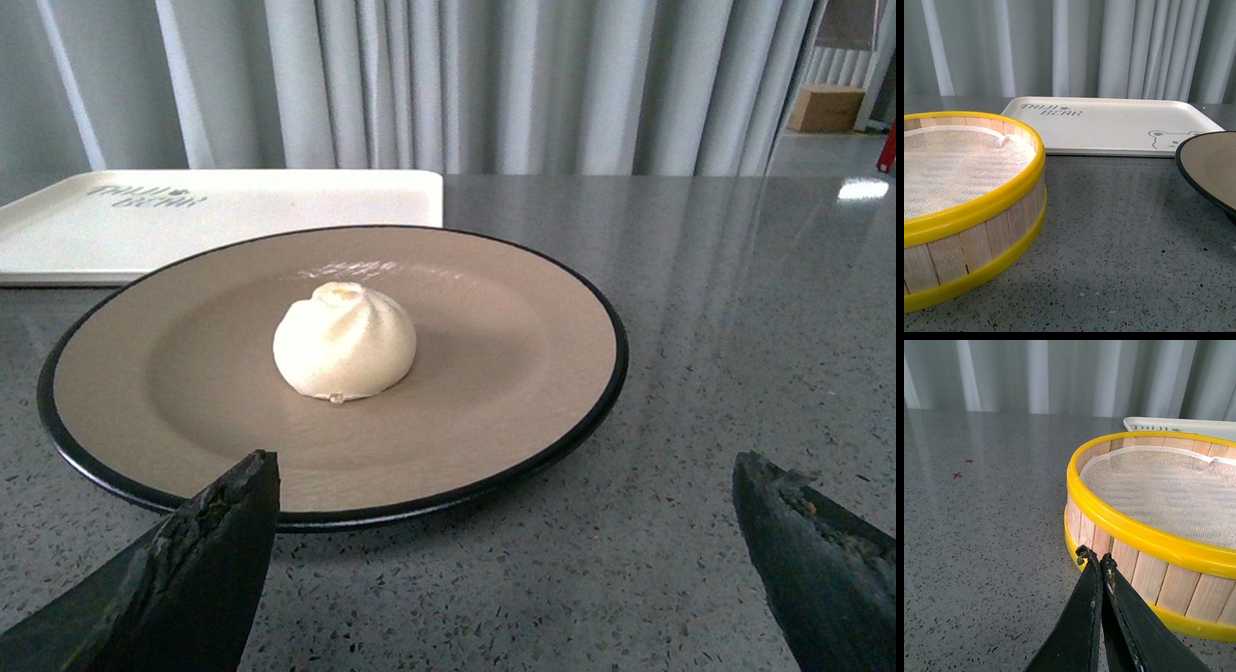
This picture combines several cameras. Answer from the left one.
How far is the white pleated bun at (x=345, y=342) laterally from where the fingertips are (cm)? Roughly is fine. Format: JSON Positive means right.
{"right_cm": -5}
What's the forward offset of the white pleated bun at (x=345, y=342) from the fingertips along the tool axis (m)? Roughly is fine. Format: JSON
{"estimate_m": 0.11}
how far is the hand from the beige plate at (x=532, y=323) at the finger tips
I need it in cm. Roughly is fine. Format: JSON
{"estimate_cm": 17}
